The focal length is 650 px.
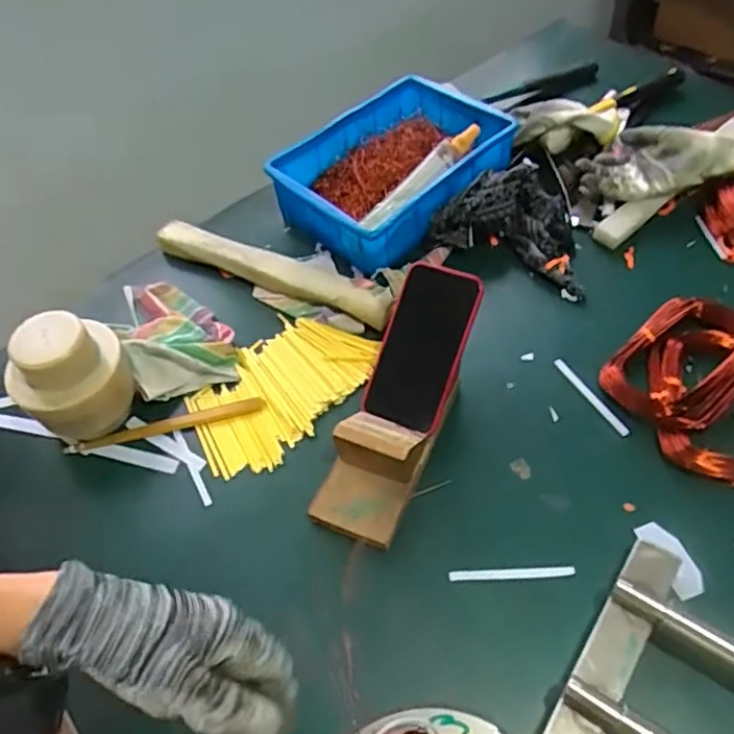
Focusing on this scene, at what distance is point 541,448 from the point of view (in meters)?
0.654

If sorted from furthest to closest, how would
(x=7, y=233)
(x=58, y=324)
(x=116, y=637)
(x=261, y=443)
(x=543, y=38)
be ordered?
(x=7, y=233), (x=543, y=38), (x=261, y=443), (x=58, y=324), (x=116, y=637)

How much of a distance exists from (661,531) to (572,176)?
0.477 meters

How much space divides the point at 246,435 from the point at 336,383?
11.0 centimetres

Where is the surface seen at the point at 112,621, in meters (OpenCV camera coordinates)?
(-0.123, 0.123, 0.317)

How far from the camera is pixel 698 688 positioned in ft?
1.692

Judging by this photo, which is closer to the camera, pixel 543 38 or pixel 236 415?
pixel 236 415

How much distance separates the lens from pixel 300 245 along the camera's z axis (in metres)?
0.866

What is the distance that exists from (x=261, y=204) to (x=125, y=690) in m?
0.716

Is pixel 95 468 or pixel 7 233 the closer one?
pixel 95 468

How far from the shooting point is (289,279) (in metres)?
0.768

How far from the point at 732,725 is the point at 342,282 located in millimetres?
547

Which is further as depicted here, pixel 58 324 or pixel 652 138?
pixel 652 138

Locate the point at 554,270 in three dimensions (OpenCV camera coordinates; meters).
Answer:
(0.223, -0.115, 0.780)

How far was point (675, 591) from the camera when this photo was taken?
54.9 cm

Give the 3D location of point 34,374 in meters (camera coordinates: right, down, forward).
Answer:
(-0.312, 0.007, 0.614)

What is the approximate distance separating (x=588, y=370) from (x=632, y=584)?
0.804 ft

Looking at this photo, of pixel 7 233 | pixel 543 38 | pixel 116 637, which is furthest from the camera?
pixel 7 233

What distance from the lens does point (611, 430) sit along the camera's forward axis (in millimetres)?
667

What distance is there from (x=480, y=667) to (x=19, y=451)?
510 mm

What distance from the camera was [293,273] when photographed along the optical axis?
771 mm

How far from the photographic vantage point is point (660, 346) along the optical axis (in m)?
0.701

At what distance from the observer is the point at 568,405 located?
685mm
